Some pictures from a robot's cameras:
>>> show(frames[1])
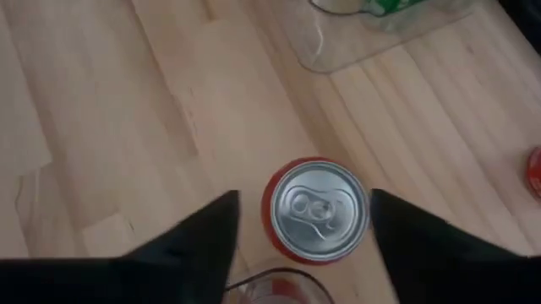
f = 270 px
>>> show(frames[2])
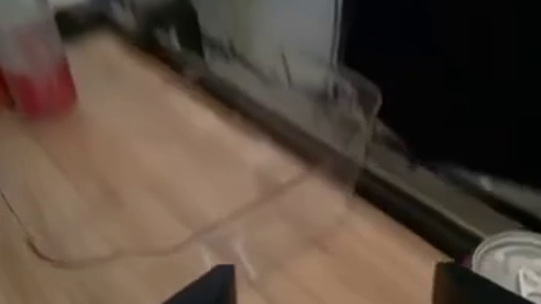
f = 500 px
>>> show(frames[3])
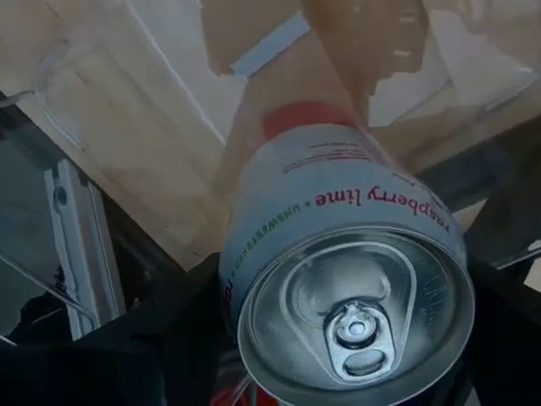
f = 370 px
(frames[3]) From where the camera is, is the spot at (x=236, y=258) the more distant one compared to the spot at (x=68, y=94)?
No
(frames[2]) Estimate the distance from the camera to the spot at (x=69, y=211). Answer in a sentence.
Judging by eye, the spot at (x=69, y=211) is 42.2 cm from the camera.
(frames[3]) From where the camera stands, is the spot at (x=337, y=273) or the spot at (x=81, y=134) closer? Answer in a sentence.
Between the spot at (x=337, y=273) and the spot at (x=81, y=134), the one that comes first in depth is the spot at (x=337, y=273).
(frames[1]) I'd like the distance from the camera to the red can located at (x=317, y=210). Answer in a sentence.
The camera sees the red can located at (x=317, y=210) at a depth of 15.0 cm.
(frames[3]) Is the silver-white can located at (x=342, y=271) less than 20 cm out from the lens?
Yes
